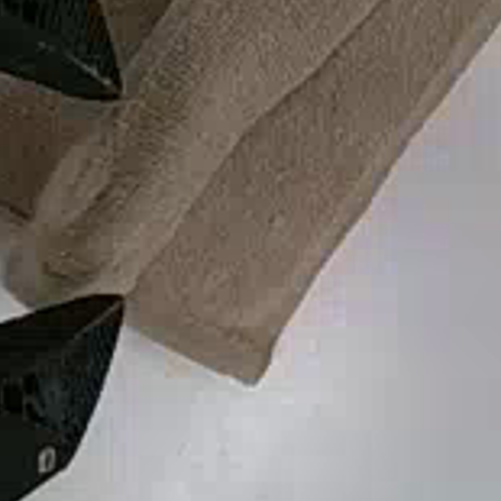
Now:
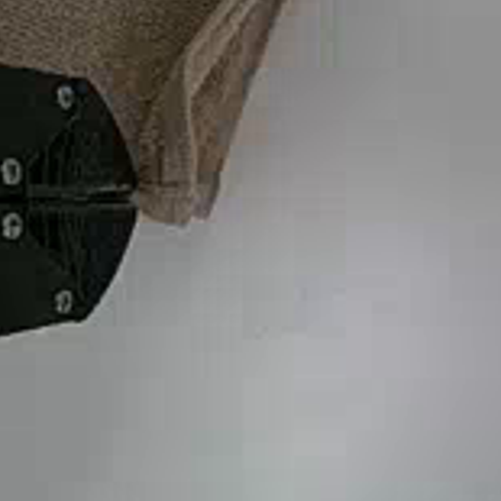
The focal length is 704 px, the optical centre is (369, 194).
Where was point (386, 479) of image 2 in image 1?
out of view
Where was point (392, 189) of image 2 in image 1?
[369, 421]
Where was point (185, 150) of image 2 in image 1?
moved
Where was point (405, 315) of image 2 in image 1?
out of view
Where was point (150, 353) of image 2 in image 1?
out of view
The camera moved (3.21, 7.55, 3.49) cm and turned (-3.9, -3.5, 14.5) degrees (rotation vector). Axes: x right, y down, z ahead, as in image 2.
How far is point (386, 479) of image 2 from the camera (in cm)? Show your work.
In image 1: out of view, so can't triangulate
Depth ≈ 31.3 cm
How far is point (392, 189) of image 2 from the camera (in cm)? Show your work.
In image 1: (369, 421)
Lens distortion: small
Without the rotation = (369, 421) rotated by (3.9, 3.5, -14.5) degrees = (461, 358)
Shift in y = 358 - 189 = 169 px
Pixels from centre = 358 - 194 = 164 px
Depth = (focal length · move down - pixels from centre · move ahead) / shift = (704 · 7.55 - 164 · 3.49) / 169 = (5315.2 - 572.36) / 169 = 4742.84 / 169 = 28.1 cm
